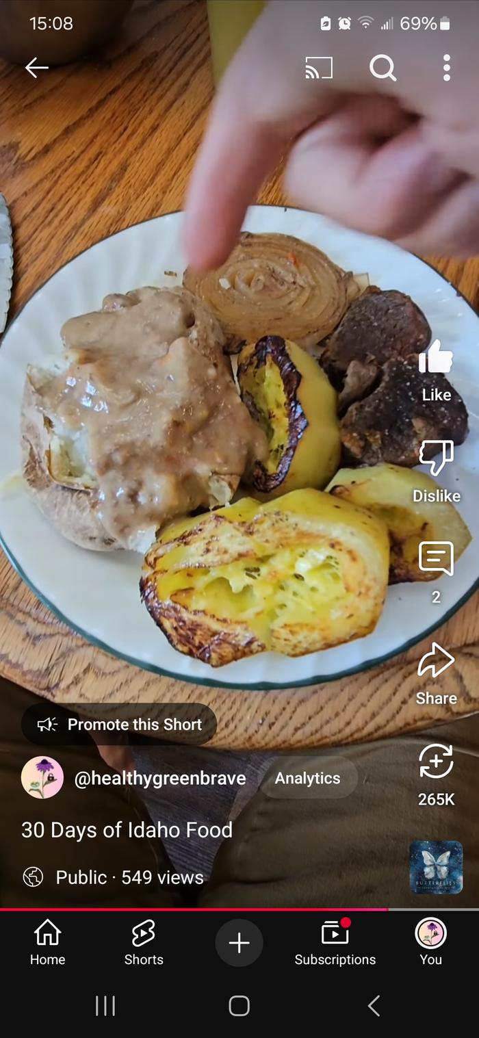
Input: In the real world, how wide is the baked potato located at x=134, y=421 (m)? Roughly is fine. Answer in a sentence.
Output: The estimated width of the baked potato located at x=134, y=421 is 0.10m.
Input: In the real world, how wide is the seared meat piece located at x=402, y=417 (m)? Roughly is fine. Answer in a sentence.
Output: The estimated width of the seared meat piece located at x=402, y=417 is 0.05m.
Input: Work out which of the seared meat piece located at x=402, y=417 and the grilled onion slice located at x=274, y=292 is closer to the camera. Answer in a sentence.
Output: Between the seared meat piece located at x=402, y=417 and the grilled onion slice located at x=274, y=292, the one that comes first in depth is the seared meat piece.
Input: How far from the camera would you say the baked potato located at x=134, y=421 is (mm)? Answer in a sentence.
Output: Seen from the camera, the baked potato located at x=134, y=421 lies at a depth of 421mm.
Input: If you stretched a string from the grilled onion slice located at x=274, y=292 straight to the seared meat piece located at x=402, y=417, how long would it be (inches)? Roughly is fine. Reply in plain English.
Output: Straight-line distance, the grilled onion slice located at x=274, y=292 to the seared meat piece located at x=402, y=417: 4in.
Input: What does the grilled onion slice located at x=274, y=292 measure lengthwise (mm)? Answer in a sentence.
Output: The true length of the grilled onion slice located at x=274, y=292, not its pixel size, is 89mm.
